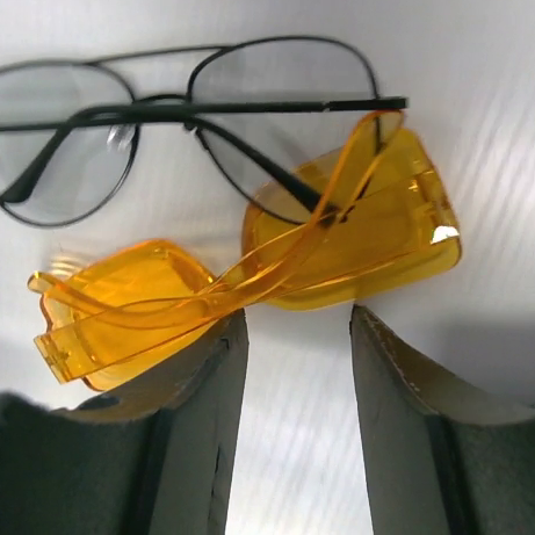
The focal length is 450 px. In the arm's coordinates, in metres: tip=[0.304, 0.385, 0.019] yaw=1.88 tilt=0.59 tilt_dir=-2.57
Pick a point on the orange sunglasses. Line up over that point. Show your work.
Orange sunglasses: at (279, 257)
Where the gripper would land: (299, 314)
Gap right in the picture ≈ -0.006 m
Gap up in the picture ≈ 0.021 m
Picture right, in the arm's axes = (cos(yaw), sin(yaw)) = (cos(1.88), sin(1.88)) = (-0.304, 0.953)
Picture up, in the arm's axes = (-sin(yaw), cos(yaw)) = (-0.953, -0.304)
Move = gap right * picture right + gap up * picture up = -0.006 * (-0.304, 0.953) + 0.021 * (-0.953, -0.304) = (-0.018, -0.012) m
New position = tip + move = (0.304, 0.385) + (-0.018, -0.012) = (0.286, 0.373) m
Length of the move = sqrt((-0.018)^2 + (-0.012)^2) = 0.022 m
Lined up before the move (within 0.02 m)? 0.022 >= 0.02, so no
